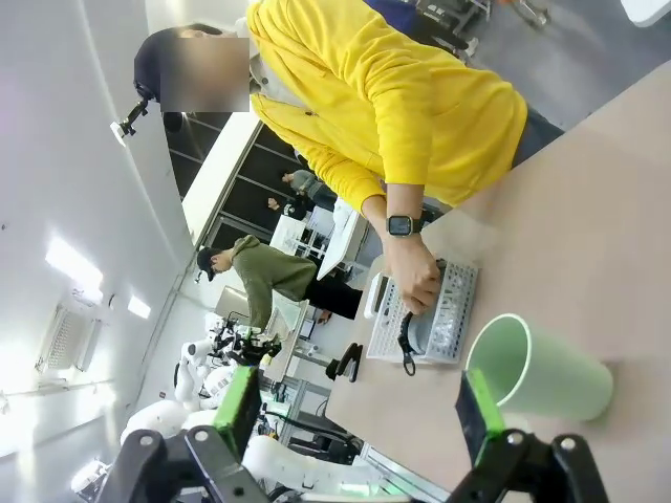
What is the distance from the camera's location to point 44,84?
1.354 meters

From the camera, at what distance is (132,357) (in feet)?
14.067

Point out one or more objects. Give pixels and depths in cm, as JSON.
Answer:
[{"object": "grey pouch", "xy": [425, 333], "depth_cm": 64.5}, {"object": "white perforated basket", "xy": [454, 304], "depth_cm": 65.6}, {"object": "pale green cup", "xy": [538, 372], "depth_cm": 26.6}]

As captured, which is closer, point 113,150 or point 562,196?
point 562,196

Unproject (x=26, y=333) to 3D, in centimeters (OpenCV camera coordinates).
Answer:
(-204.7, 49.0, 188.0)

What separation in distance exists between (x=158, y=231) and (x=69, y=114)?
2.337m

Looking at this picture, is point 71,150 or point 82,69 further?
point 71,150

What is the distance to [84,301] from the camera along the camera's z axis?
2.639 meters

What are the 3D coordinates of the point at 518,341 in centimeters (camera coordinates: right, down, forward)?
(17.8, 8.0, 33.7)

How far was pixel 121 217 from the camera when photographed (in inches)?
112.87

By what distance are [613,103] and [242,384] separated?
2.033 ft

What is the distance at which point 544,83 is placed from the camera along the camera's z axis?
208.1cm

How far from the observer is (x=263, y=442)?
90.7cm

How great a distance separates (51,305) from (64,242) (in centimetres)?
47.0

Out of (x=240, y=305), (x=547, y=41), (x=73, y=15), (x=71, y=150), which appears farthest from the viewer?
(x=240, y=305)

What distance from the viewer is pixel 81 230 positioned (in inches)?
90.10

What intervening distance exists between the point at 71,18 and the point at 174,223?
3.251 meters

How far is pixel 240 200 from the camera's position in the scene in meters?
5.843
